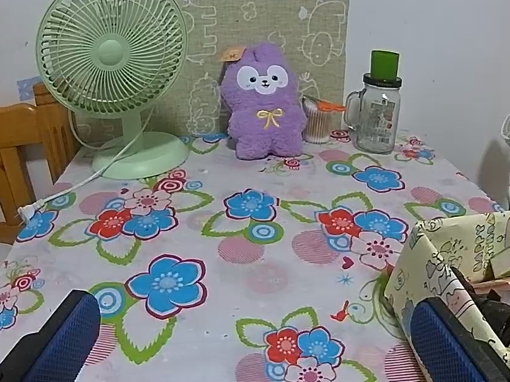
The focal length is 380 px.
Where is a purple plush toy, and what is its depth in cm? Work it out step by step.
Pixel: (267, 122)
Edges: (231, 108), (298, 95)
Size in pixels = √((298 - 231)² + (108 - 95)²) = 68 px
Real size ≈ 12.1 cm
Distance = focal length · real size / size in pixels = 380 · 12.1 / 68 = 67.6 cm
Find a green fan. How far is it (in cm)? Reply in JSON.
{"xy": [111, 42], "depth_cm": 44.1}
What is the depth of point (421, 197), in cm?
53.0
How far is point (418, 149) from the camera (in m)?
0.697
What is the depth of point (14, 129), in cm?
65.3
